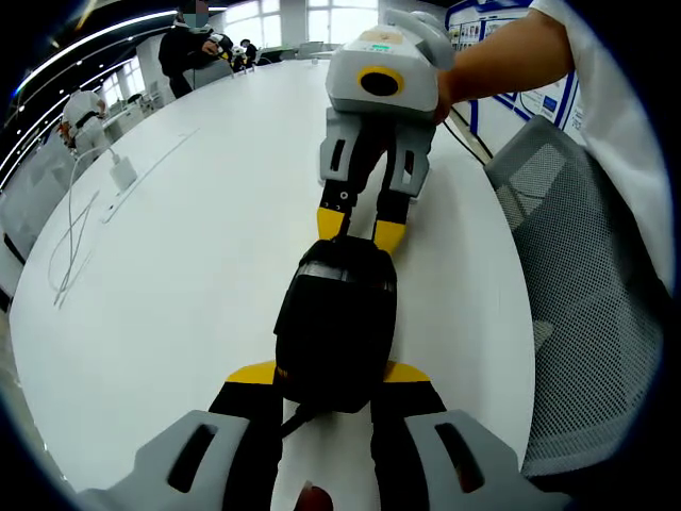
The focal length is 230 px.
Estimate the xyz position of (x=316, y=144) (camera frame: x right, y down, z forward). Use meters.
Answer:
(-0.029, -0.171, 0.304)

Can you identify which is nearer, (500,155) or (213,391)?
(213,391)

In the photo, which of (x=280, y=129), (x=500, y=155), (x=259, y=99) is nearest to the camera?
(x=500, y=155)

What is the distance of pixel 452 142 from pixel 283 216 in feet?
1.163

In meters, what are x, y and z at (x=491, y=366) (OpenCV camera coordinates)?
(0.125, 0.086, 0.134)

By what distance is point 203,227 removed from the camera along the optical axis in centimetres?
20.7

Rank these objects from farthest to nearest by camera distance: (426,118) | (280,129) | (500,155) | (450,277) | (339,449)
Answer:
1. (280,129)
2. (500,155)
3. (450,277)
4. (426,118)
5. (339,449)

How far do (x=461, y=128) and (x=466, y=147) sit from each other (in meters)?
2.872

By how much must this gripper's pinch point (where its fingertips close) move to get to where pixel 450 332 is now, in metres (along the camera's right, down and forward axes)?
(0.086, -0.002, 0.037)

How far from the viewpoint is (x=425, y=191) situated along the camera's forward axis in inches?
9.73

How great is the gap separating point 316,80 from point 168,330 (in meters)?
0.852

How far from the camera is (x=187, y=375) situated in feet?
0.412

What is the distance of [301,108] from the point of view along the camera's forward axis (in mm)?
409

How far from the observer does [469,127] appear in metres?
2.293

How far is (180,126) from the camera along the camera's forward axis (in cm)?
41.5

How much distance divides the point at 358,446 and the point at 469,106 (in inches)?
139.04

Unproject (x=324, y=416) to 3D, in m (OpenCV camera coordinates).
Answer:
(-0.008, 0.101, 0.119)

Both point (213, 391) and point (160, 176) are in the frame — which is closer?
point (213, 391)

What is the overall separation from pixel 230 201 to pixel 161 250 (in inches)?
3.80

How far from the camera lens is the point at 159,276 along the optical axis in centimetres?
17.1

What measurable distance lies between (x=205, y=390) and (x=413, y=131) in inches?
9.71

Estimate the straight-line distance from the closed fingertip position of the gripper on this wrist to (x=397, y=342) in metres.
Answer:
0.053

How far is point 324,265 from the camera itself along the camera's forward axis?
0.266ft

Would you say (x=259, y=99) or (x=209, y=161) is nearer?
(x=209, y=161)

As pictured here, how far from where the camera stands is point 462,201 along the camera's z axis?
9.54 inches

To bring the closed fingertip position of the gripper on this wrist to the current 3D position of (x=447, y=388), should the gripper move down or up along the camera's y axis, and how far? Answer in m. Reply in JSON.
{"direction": "down", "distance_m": 0.034}

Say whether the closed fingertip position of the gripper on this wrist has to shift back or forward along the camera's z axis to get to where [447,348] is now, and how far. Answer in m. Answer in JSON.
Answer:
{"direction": "forward", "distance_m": 0.030}
